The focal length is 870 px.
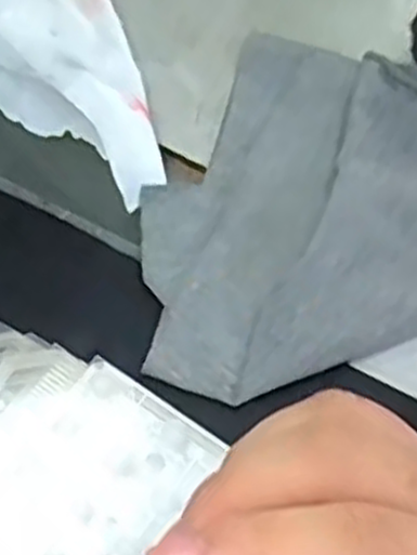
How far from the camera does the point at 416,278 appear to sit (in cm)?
32.7

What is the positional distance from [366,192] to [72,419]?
13.8 centimetres

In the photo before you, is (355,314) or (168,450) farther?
(355,314)

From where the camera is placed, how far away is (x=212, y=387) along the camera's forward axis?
0.303 metres

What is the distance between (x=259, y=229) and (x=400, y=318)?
0.207 feet

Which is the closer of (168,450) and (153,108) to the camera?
(168,450)

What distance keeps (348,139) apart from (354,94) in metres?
0.026

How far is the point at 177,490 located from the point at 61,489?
0.118ft

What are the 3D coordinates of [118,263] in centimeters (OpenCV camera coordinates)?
(-3.4, -0.5, 33.1)

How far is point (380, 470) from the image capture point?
0.191 m

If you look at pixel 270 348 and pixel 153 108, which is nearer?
pixel 270 348

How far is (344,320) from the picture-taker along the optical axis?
1.024ft

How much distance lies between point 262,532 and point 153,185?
0.632ft

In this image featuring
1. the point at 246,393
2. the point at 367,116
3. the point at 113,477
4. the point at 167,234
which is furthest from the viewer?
the point at 367,116

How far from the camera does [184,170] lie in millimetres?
363

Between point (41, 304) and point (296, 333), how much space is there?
0.310ft

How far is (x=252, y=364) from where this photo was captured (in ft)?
0.994

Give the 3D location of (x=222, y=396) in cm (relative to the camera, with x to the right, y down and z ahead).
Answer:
(0.5, 4.2, 30.2)

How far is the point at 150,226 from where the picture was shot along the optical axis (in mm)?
337

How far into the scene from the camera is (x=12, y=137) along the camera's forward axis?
1.179ft

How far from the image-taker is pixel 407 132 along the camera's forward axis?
0.368 m

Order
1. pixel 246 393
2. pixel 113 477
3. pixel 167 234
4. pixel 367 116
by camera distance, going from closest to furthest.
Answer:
pixel 113 477 < pixel 246 393 < pixel 167 234 < pixel 367 116

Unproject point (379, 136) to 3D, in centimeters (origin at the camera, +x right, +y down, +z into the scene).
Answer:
(6.8, -5.6, 36.6)
